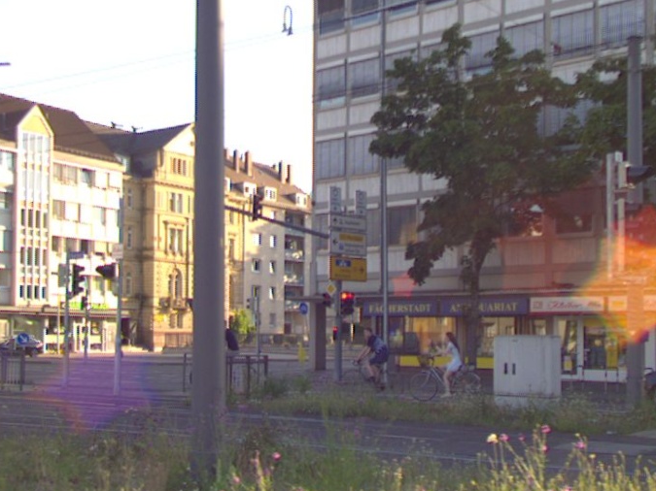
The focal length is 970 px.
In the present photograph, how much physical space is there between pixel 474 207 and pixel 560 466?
70.5 feet

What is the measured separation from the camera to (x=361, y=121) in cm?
4111

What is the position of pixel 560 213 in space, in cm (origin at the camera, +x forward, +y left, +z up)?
(3228, -745, 95)

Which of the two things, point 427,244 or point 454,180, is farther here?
point 427,244

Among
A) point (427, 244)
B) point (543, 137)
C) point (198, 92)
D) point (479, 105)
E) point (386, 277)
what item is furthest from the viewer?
point (427, 244)

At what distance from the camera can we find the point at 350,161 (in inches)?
1625

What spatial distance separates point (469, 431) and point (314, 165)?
28.1 meters

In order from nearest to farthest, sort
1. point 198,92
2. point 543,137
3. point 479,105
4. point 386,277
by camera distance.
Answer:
1. point 198,92
2. point 479,105
3. point 386,277
4. point 543,137

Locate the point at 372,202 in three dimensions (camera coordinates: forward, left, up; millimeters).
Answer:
(40337, -1794, 1690)

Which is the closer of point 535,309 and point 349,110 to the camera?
point 535,309

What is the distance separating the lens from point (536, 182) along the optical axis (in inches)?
1205

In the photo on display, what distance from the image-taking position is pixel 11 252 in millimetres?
74806

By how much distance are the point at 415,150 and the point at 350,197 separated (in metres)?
11.6

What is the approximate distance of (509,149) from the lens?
97.1 feet

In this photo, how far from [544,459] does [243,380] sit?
34.9ft

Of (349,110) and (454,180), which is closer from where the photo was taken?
(454,180)

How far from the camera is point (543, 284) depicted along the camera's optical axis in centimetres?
3561

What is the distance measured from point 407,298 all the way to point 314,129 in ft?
32.0

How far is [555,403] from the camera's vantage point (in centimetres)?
1669

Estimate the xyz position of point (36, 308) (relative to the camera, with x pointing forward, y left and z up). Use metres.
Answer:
(76.15, 23.44, -4.92)

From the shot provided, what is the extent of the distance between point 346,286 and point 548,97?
997 centimetres

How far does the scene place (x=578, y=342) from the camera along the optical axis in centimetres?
3606

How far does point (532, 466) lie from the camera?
10.8 m
